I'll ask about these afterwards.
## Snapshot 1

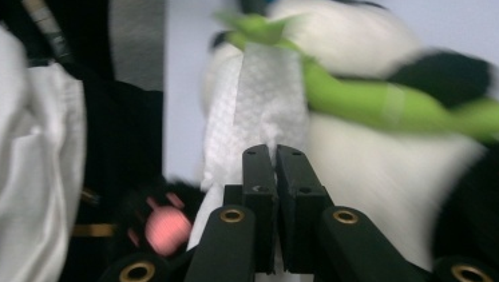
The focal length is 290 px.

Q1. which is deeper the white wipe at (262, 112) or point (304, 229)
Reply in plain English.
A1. For the white wipe at (262, 112) versus point (304, 229), the deeper object is the white wipe at (262, 112).

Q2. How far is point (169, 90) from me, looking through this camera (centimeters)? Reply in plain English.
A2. Seen from the camera, point (169, 90) lies at a depth of 26.4cm.

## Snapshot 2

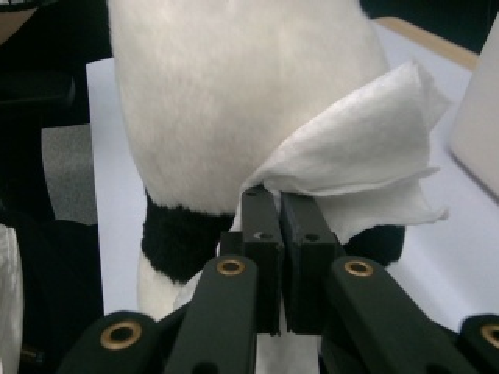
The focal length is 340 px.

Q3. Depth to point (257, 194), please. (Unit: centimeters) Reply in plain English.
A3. Looking through the camera, point (257, 194) is about 10.9cm away.

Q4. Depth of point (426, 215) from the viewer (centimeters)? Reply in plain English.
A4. The distance from the camera to point (426, 215) is 11.6cm.

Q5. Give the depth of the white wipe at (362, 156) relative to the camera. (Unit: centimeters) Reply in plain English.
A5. Along the camera's viewing axis, the white wipe at (362, 156) is 10.4cm out.

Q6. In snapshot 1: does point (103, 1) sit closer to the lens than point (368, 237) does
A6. No

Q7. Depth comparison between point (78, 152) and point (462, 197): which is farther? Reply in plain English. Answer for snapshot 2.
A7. Looking at point (78, 152) and point (462, 197), the one further back is point (78, 152).

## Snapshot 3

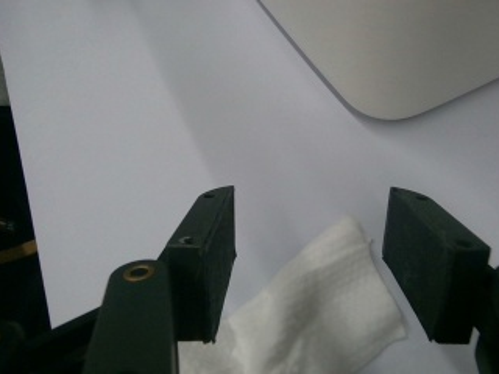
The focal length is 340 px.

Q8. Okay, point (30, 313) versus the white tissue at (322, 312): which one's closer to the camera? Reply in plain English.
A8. Of the white tissue at (322, 312) and point (30, 313), the one nearer the lens is the white tissue at (322, 312).

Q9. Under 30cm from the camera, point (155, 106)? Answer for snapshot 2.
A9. Yes

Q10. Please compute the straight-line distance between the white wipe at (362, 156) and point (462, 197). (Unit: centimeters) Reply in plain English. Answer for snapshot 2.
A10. The white wipe at (362, 156) and point (462, 197) are 25.3cm apart.

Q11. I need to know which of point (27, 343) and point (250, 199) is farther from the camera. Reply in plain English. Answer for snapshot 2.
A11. When point (27, 343) and point (250, 199) are compared by camera distance, the farther is point (27, 343).

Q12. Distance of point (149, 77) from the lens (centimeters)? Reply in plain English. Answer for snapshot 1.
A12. The range from the camera to point (149, 77) is 124.0cm.

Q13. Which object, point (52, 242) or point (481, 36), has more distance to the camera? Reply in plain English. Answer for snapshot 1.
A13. Ranking point (52, 242) and point (481, 36) by depth, the farther comes out as point (481, 36).

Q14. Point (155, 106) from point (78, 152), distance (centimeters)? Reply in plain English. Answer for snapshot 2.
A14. The direct distance between point (155, 106) and point (78, 152) works out to 157.1cm.

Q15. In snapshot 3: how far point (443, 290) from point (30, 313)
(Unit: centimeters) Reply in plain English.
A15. The direct distance between point (443, 290) and point (30, 313) works out to 32.5cm.

